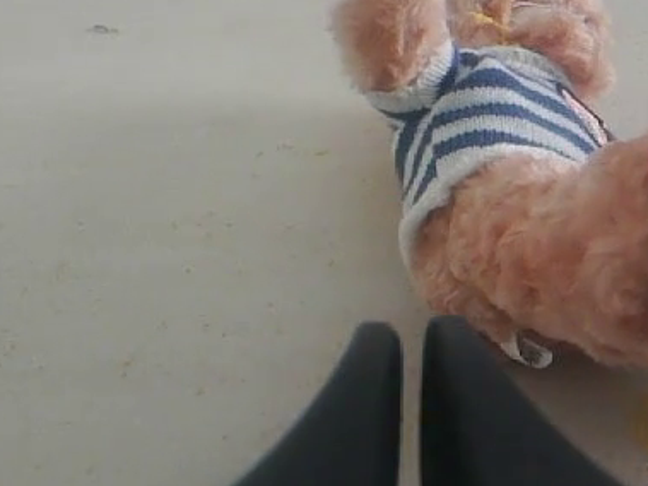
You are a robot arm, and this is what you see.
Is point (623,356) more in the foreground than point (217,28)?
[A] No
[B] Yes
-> [B] Yes
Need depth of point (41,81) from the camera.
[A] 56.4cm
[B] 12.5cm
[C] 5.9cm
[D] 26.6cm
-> [A] 56.4cm
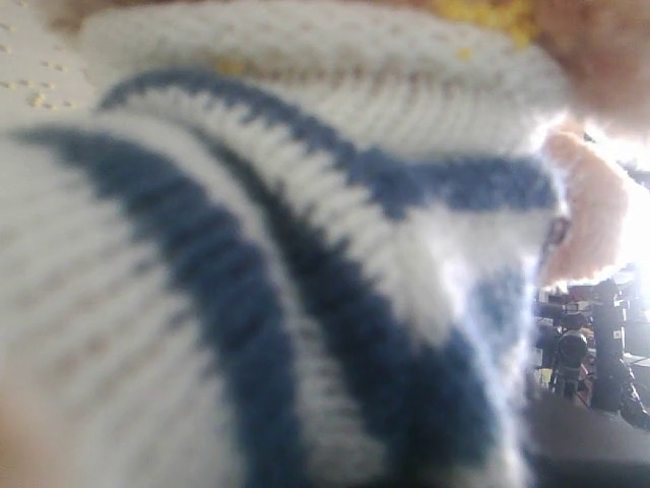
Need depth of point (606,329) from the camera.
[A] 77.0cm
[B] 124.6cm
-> [B] 124.6cm
